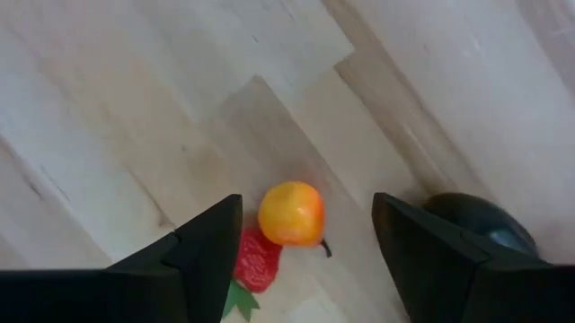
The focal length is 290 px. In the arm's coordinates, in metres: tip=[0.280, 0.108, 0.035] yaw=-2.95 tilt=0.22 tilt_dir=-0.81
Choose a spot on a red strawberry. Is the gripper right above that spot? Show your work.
Red strawberry: at (260, 251)
Where the gripper would land: (315, 190)
Gap right in the image: about -0.024 m
Gap up in the image: about -0.029 m
Image right, in the arm's axes = (cos(yaw), sin(yaw)) = (cos(-2.95), sin(-2.95)) = (-0.982, -0.190)
Image up, in the arm's axes = (-sin(yaw), cos(yaw)) = (0.190, -0.982)
Move = gap right * image right + gap up * image up = -0.024 * (-0.982, -0.190) + (-0.029) * (0.190, -0.982) = (0.018, 0.033) m
Target = tip + move = (0.280, 0.108) + (0.018, 0.033) = (0.298, 0.141) m
Length of the move = sqrt(0.018^2 + 0.033^2) = 0.038 m
Lined up (within 0.02 m)? 0.038 >= 0.02, so no
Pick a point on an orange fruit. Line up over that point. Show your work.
Orange fruit: at (290, 215)
Where the gripper would land: (315, 190)
Gap right in the image: about -0.010 m
Gap up in the image: about -0.009 m
Image right, in the arm's axes = (cos(yaw), sin(yaw)) = (cos(-2.95), sin(-2.95)) = (-0.982, -0.190)
Image up, in the arm's axes = (-sin(yaw), cos(yaw)) = (0.190, -0.982)
Move = gap right * image right + gap up * image up = -0.010 * (-0.982, -0.190) + (-0.009) * (0.190, -0.982) = (0.008, 0.011) m
Target = tip + move = (0.280, 0.108) + (0.008, 0.011) = (0.288, 0.119) m
Length of the move = sqrt(0.008^2 + 0.011^2) = 0.014 m
Lined up before moving (within 0.02 m)? 0.014 < 0.02, so yes
